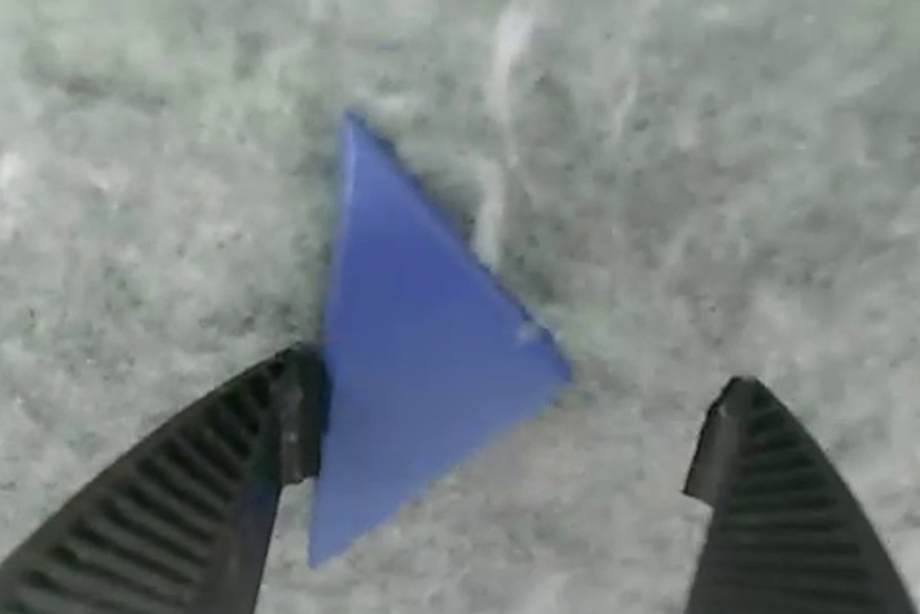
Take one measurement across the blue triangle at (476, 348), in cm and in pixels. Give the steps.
Real size ≈ 3.3 cm
Edges: (322, 339), (563, 354)
Size in pixels = √((563 − 322)² + (354 − 339)²) = 241 px
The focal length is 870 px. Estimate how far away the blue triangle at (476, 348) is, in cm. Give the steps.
Depth = focal length × real size ÷ size in pixels = 870 × 3.3 ÷ 241 = 11.9 cm
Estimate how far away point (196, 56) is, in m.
0.109
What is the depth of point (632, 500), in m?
0.136
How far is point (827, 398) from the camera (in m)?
0.131
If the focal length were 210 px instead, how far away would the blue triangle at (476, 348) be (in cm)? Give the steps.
Depth = focal length × real size ÷ size in pixels = 210 × 3.3 ÷ 241 = 2.9 cm
